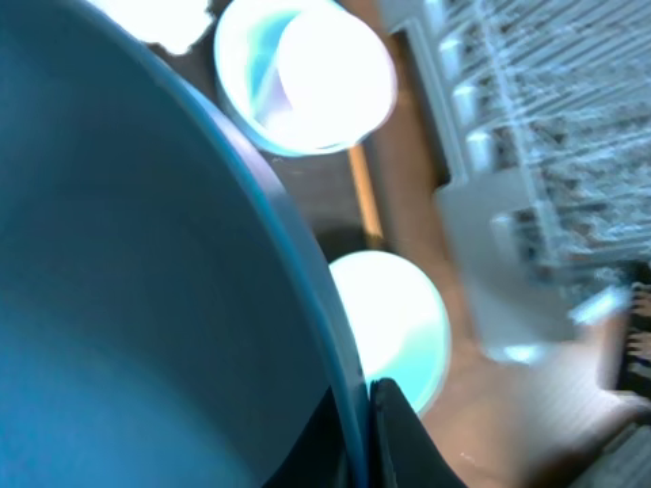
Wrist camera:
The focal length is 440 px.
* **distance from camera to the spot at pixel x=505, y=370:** 16.0 inches
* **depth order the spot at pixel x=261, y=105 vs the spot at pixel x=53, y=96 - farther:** the spot at pixel x=261, y=105
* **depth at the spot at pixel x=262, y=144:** 12.3 inches
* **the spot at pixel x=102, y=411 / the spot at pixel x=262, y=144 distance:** 8.4 inches
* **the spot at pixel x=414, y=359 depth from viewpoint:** 13.2 inches
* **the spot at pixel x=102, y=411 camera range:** 5.5 inches
